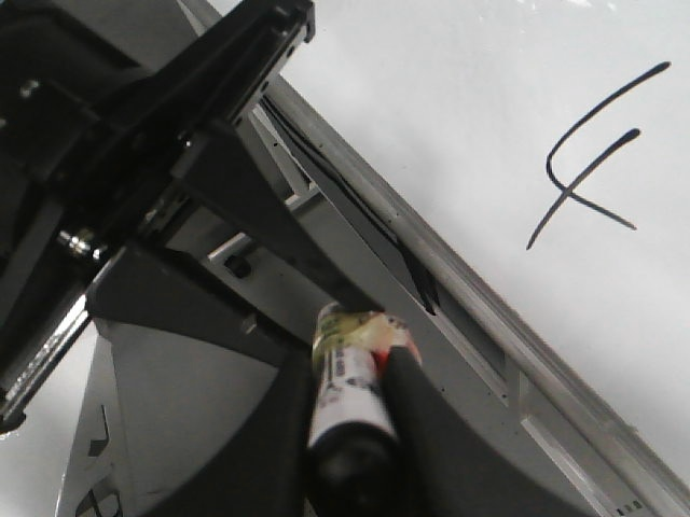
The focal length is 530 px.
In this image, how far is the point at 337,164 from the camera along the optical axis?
1.159 ft

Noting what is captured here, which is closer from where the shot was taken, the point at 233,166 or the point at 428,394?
the point at 428,394

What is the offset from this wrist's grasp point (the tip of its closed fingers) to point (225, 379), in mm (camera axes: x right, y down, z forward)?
(-304, 293, 1182)

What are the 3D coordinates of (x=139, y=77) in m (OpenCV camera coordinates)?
(-0.058, -0.047, 0.147)

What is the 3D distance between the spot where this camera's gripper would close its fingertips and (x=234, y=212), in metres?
0.062

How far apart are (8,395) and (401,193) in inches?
8.67

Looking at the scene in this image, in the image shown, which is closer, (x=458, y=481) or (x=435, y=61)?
(x=458, y=481)

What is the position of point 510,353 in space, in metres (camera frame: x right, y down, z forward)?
(0.080, 0.053, 0.263)

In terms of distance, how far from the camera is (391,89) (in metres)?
0.314

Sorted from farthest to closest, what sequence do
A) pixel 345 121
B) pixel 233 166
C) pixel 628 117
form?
1. pixel 345 121
2. pixel 628 117
3. pixel 233 166

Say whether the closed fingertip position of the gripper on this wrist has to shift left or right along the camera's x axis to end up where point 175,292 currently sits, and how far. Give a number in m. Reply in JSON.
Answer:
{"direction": "left", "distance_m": 0.054}

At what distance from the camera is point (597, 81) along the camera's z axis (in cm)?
22.1

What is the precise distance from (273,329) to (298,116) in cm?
24.0

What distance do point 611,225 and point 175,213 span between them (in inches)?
6.85

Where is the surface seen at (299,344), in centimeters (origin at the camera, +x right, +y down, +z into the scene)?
(-1.7, 3.4, 18.3)

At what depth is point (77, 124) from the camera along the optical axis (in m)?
0.138

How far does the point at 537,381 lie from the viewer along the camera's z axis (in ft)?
0.825

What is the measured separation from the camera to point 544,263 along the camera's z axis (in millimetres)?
248

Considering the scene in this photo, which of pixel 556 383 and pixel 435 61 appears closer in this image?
pixel 556 383

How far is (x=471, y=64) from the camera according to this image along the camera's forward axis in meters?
0.269

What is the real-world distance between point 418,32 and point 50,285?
0.751ft

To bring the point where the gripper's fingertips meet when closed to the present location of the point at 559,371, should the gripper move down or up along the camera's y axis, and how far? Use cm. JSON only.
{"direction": "down", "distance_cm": 2.6}

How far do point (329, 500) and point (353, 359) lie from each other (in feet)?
0.114

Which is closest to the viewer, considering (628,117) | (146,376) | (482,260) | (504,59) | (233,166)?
(233,166)

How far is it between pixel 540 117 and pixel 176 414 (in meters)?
1.253

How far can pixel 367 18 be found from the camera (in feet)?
1.060

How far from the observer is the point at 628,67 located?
0.212m
